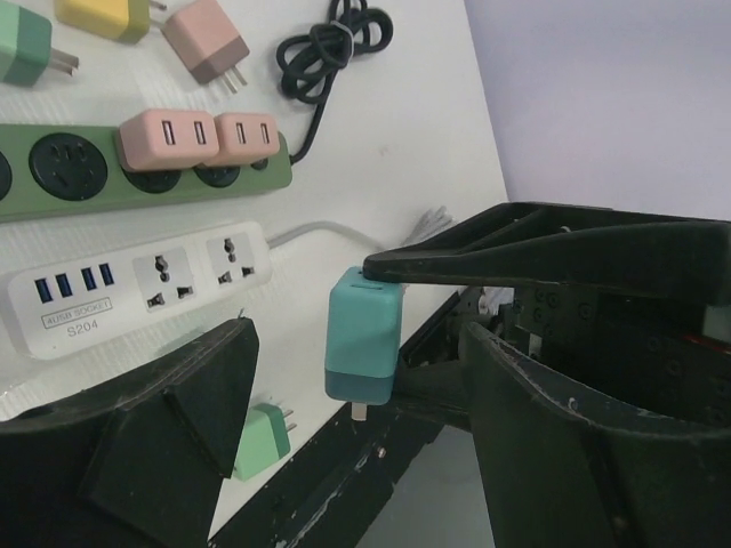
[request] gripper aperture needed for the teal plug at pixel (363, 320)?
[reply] 2.7 cm
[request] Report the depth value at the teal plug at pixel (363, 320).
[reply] 16.4 cm
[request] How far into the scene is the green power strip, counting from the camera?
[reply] 23.6 cm
